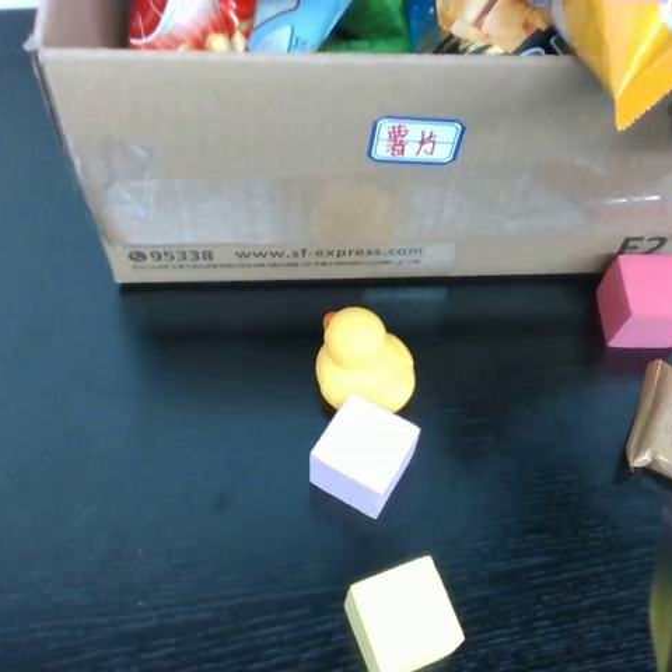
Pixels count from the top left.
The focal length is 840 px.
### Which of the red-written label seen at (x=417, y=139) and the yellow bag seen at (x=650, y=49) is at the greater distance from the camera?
Probably the red-written label.

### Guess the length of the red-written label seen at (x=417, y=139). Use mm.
My estimate is 40 mm.

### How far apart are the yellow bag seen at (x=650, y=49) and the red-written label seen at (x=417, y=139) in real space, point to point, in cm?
Estimated: 11 cm.

